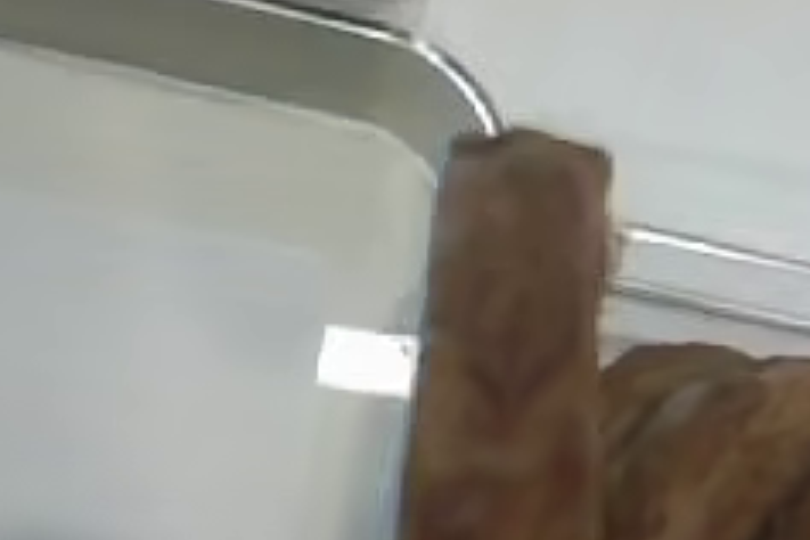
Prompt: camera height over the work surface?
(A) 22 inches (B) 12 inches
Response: B

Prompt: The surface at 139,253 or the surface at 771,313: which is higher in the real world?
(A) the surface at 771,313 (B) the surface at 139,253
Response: A

